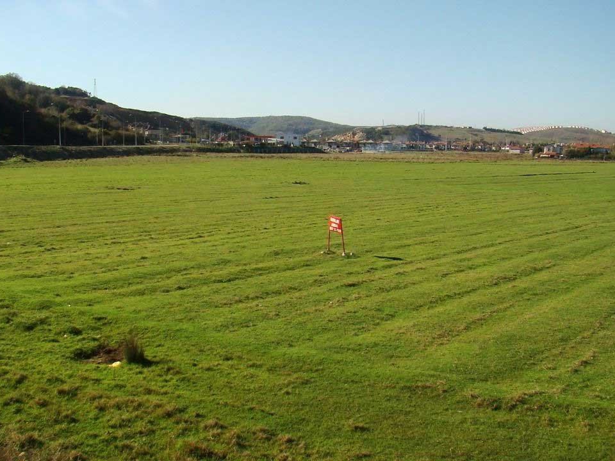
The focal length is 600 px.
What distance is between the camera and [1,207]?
29602 millimetres

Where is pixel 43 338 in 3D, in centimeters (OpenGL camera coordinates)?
(-489, -200, -1103)

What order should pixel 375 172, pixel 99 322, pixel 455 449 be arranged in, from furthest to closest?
pixel 375 172, pixel 99 322, pixel 455 449

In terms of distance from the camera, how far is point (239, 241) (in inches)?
852

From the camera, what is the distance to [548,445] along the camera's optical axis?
310 inches

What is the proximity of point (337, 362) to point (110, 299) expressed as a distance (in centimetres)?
600

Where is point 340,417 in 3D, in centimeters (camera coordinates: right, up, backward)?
(46, -259, -837)

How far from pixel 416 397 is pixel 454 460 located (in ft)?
5.19

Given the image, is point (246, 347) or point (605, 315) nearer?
point (246, 347)

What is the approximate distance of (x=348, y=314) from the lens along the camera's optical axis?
12949 millimetres

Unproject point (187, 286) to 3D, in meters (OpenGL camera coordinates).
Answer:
(-3.00, -1.40, -14.94)

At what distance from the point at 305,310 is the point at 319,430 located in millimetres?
5201

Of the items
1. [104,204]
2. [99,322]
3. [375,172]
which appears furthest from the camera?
[375,172]

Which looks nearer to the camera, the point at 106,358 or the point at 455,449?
the point at 455,449

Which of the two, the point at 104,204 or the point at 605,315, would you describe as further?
the point at 104,204

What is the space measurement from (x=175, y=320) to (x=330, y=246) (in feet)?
31.1

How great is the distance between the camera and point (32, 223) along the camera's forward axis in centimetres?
2487

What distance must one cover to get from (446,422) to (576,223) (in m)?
23.1

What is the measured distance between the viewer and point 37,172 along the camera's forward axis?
56577 millimetres

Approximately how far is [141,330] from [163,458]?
15.1 ft

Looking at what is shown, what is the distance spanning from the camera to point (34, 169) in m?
61.5

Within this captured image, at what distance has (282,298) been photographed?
46.0 feet

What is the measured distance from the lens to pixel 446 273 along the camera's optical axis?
17044mm
